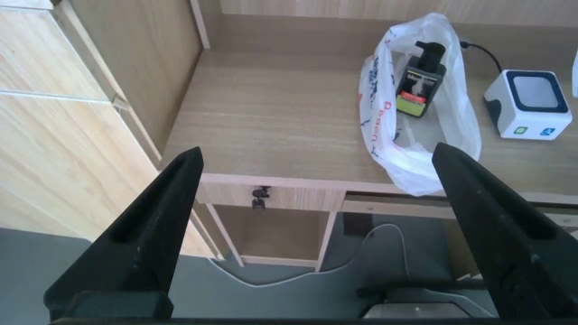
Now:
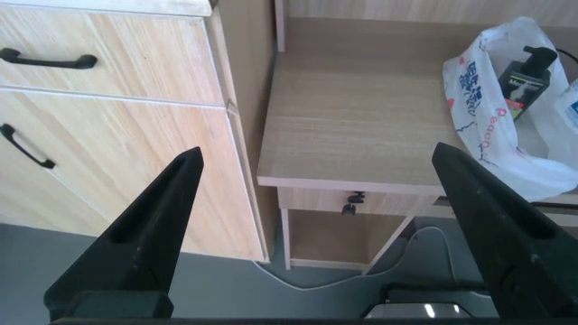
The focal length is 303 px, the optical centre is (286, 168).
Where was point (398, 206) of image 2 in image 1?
[311, 201]
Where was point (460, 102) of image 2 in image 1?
[366, 97]
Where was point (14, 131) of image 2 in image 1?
out of view
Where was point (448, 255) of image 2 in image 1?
[403, 252]
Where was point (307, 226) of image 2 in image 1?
[260, 223]
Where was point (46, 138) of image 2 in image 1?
out of view
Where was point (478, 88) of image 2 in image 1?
[376, 82]
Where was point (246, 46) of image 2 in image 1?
[137, 42]
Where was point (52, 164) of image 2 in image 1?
out of view
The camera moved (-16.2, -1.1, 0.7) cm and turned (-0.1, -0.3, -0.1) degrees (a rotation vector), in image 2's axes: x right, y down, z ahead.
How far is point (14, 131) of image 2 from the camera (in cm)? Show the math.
In image 1: out of view, so can't triangulate
Estimated depth ≈ 54.3 cm
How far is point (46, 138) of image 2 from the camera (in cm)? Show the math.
In image 1: out of view, so can't triangulate
Estimated depth ≈ 54.9 cm
